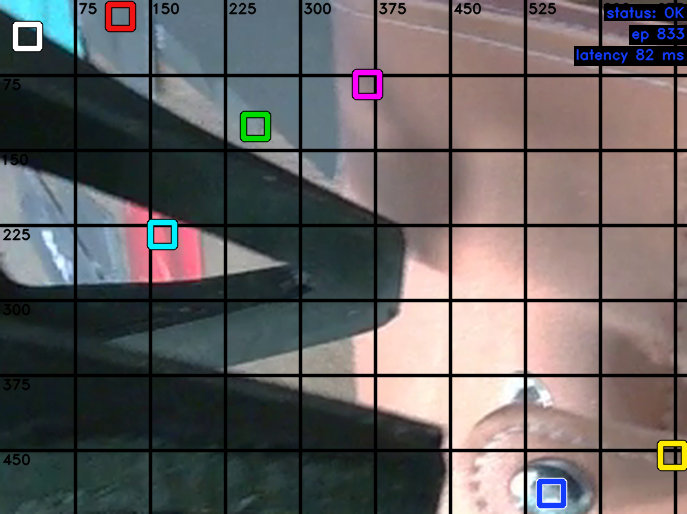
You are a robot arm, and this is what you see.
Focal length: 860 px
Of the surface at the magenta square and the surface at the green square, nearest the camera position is the surface at the magenta square.
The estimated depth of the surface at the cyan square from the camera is 0.280 metres.
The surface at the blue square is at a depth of 0.101 metres.
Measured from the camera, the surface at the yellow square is 0.096 metres away.
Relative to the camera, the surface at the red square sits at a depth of 0.253 metres.
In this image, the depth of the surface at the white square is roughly 0.110 metres.
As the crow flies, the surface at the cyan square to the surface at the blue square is 0.200 metres.
